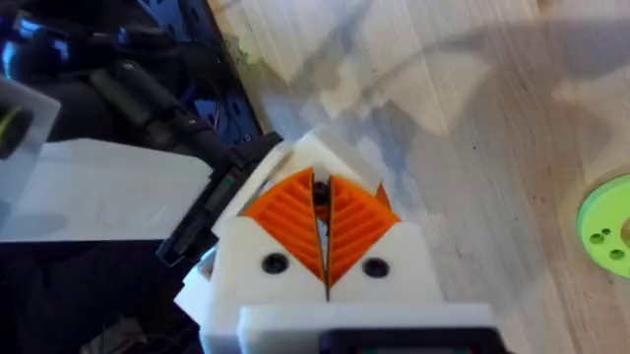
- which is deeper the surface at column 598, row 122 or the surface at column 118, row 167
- The surface at column 598, row 122.
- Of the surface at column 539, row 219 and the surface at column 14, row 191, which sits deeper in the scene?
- The surface at column 539, row 219.
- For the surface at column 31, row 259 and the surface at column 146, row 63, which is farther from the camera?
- The surface at column 31, row 259.
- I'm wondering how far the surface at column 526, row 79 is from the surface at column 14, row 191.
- 0.345 m.
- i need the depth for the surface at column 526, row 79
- 0.298 m.
